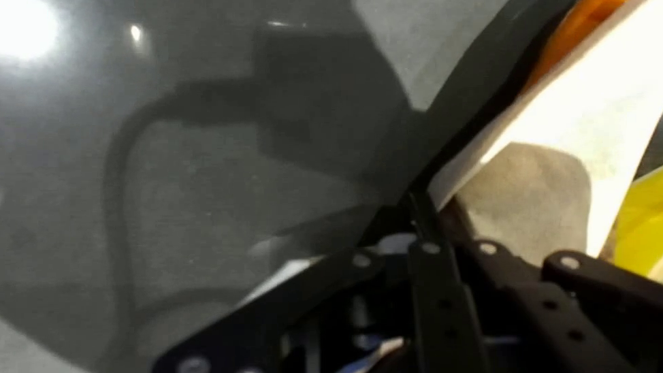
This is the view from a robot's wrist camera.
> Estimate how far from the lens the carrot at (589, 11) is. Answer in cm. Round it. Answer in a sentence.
The camera is separated from the carrot at (589, 11) by 17 cm.
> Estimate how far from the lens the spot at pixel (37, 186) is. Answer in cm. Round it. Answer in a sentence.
The camera is separated from the spot at pixel (37, 186) by 16 cm.
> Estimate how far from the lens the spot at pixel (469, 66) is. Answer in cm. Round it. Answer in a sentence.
The camera is separated from the spot at pixel (469, 66) by 18 cm.
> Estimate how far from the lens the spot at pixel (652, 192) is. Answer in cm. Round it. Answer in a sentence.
The camera is separated from the spot at pixel (652, 192) by 19 cm.
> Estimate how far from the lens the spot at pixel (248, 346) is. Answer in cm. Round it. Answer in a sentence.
The camera is separated from the spot at pixel (248, 346) by 9 cm.
